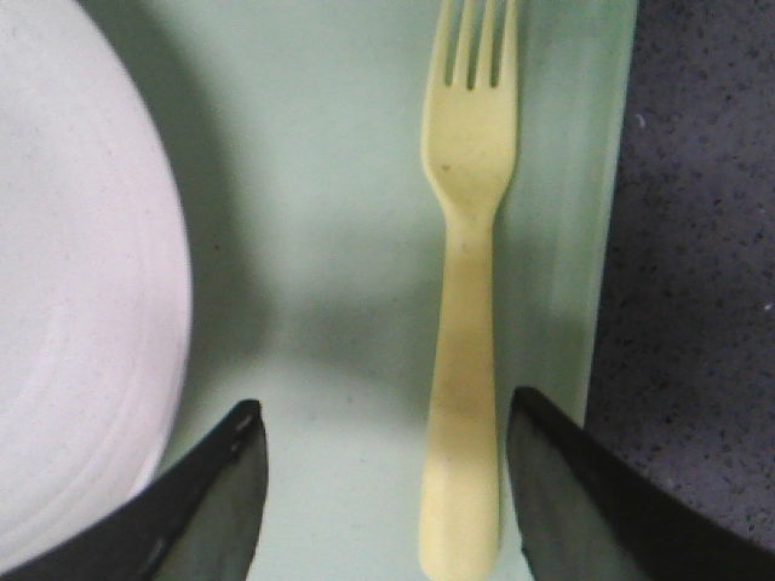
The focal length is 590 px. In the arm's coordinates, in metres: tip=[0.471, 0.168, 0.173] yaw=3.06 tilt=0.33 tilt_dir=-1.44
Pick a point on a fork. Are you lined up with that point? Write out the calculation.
Fork: at (469, 114)
Spot straight below the gripper: (410, 384)
Gap right in the image ≈ 0.017 m
Gap up in the image ≈ 0.073 m
Image right, in the arm's axes = (cos(yaw), sin(yaw)) = (cos(3.06), sin(3.06)) = (-0.997, 0.082)
Image up, in the arm's axes = (-sin(yaw), cos(yaw)) = (-0.082, -0.997)
Move = gap right × image right + gap up × image up = 0.017 × (-0.997, 0.082) + 0.073 × (-0.082, -0.997) = (-0.023, -0.071) m
New position = tip + move = (0.471, 0.168) + (-0.023, -0.071) = (0.448, 0.097) m
Distance to move = √((-0.023)² + (-0.071)²) = 0.075 m
Lined up (within 0.02 m)? 0.075 ≥ 0.02, so no
